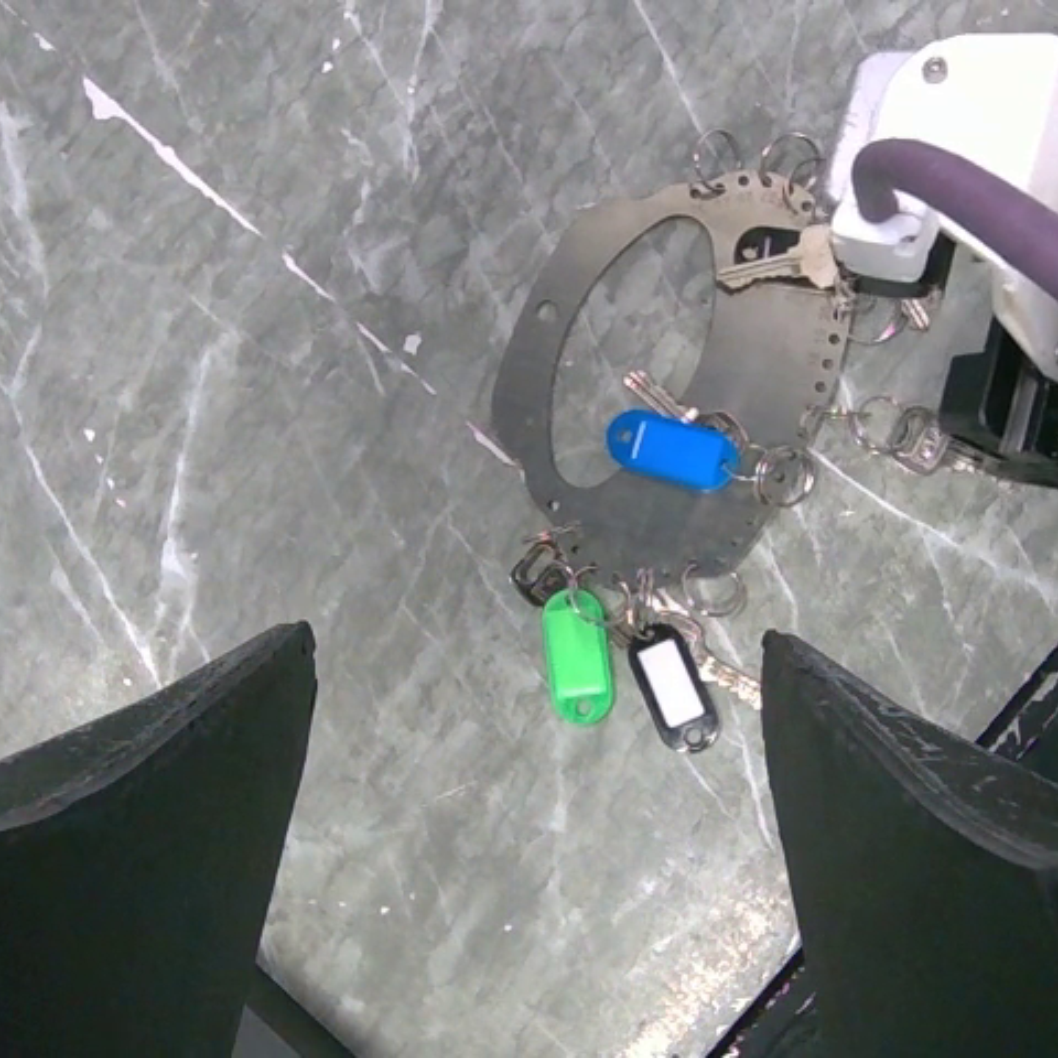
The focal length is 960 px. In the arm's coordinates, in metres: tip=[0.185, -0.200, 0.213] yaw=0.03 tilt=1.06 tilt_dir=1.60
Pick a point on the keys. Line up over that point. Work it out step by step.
Keys: at (768, 265)
Going straight down, the gripper lands at: (557, 679)
Offset right in the picture ≈ 0.079 m
Offset up in the picture ≈ 0.157 m
Picture right, in the arm's axes = (cos(yaw), sin(yaw)) = (cos(0.03), sin(0.03)) = (1.000, 0.030)
Picture up, in the arm's axes = (-sin(yaw), cos(yaw)) = (-0.030, 1.000)
Move = offset right × picture right + offset up × picture up = 0.079 × (1.000, 0.030) + 0.157 × (-0.030, 1.000) = (0.074, 0.159) m
Goal = tip + move = (0.185, -0.200) + (0.074, 0.159) = (0.259, -0.041) m
Length of the move = √(0.074² + 0.159²) = 0.175 m
Lined up to begin with (within 0.02 m)? 0.175 ≥ 0.02, so no
